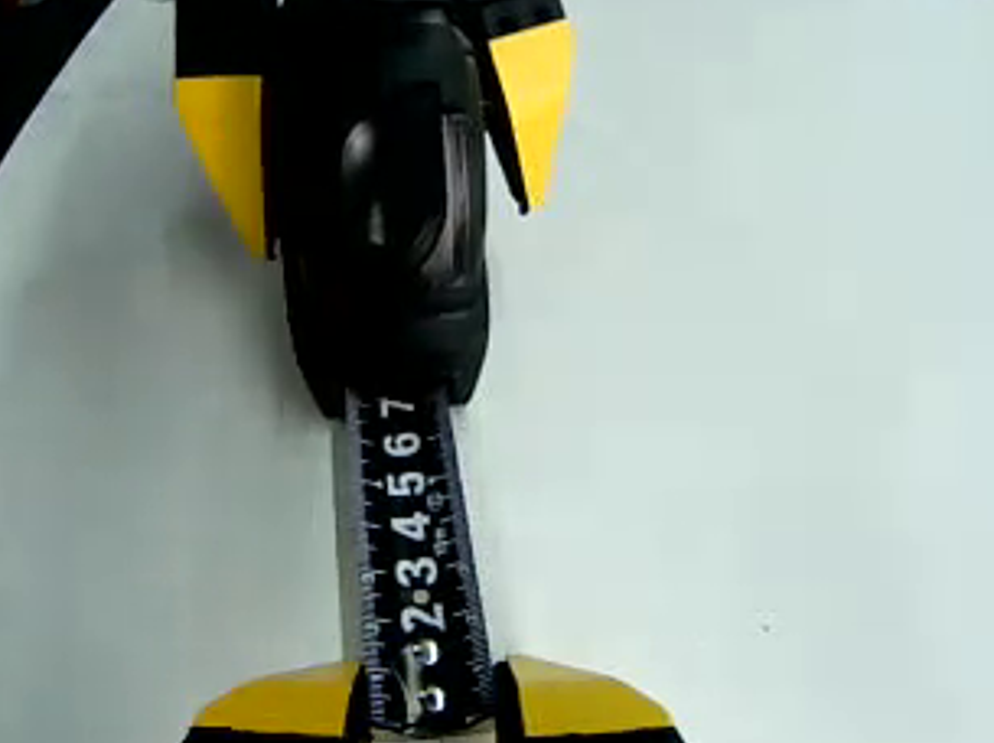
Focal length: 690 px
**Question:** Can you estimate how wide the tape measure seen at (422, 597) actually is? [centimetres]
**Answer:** 2.1 cm

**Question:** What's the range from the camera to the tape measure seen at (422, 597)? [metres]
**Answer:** 0.122 m

